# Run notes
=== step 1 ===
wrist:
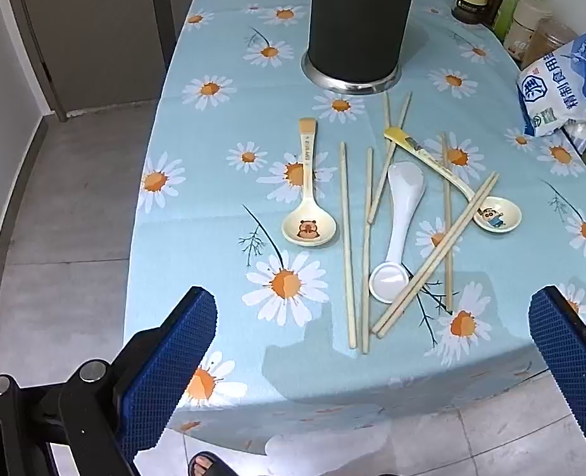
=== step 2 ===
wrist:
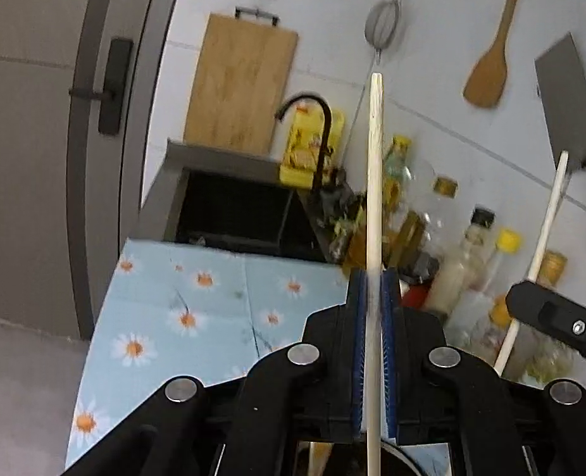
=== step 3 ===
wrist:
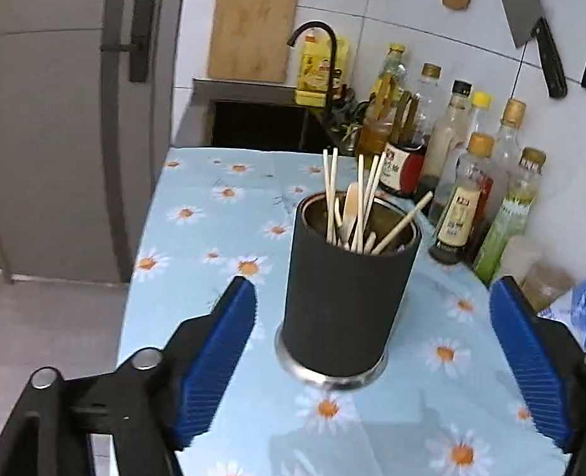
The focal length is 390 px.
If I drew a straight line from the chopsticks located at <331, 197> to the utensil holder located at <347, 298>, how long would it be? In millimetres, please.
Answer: 97 millimeters
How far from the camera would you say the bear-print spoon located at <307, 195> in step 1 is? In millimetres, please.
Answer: 323 millimeters
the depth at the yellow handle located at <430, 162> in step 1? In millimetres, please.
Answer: 333 millimeters
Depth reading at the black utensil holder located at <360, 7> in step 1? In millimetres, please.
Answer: 320 millimeters
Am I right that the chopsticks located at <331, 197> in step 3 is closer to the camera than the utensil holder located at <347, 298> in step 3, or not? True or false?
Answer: False
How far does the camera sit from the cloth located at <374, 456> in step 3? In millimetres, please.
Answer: 303 millimeters
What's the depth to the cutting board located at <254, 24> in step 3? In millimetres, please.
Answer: 1082 millimeters
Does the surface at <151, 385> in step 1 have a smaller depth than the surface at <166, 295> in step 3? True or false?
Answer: True
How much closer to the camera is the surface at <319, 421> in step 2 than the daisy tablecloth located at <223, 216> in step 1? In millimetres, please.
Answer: 250 millimeters
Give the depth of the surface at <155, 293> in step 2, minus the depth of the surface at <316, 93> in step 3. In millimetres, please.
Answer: -607 millimeters
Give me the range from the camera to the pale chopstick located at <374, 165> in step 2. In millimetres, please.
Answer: 129 millimeters
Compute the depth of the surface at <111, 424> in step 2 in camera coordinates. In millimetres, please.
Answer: 358 millimeters
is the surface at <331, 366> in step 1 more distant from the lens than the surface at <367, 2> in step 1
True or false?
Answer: False
